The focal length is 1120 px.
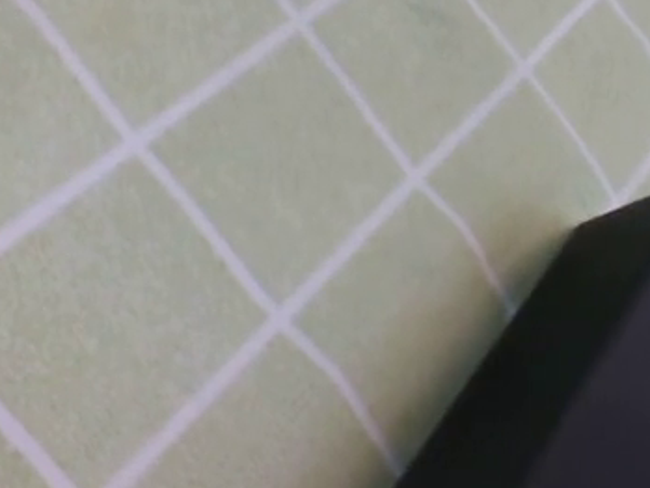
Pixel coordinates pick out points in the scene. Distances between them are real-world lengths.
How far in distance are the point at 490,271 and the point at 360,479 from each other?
0.185 ft

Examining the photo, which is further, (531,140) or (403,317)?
(531,140)

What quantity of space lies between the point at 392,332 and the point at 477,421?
0.95 inches

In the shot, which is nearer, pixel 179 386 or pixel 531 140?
pixel 179 386

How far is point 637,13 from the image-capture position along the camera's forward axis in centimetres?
29.1

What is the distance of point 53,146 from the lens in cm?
18.7

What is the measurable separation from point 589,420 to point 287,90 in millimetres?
84

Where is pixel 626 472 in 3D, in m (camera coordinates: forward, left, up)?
(0.189, -0.051, -0.039)

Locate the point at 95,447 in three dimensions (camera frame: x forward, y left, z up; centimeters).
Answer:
(17.6, 3.5, -3.1)

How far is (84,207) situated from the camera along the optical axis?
0.187 meters

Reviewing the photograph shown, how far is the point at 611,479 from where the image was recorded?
0.187 metres

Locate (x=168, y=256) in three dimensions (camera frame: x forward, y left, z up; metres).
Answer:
(0.193, 0.026, -0.002)

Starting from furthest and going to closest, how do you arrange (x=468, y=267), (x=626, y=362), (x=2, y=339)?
(x=468, y=267) > (x=626, y=362) > (x=2, y=339)

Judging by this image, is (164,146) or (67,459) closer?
(67,459)

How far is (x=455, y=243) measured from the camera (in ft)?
0.755

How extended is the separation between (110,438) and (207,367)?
0.021 meters

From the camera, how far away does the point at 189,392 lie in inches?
7.38

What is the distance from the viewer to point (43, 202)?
183 mm

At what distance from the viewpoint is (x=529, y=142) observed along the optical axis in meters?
0.252

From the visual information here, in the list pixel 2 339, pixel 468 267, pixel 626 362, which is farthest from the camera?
pixel 468 267

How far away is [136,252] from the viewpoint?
189 millimetres
